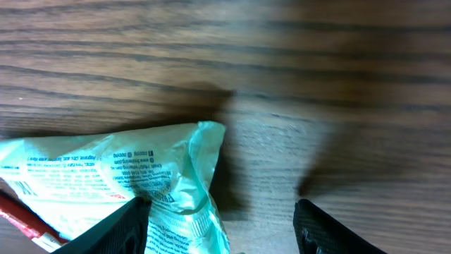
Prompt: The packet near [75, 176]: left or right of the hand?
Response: left

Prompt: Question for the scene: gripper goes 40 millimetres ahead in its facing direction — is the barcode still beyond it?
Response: no

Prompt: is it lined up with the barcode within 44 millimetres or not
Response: no

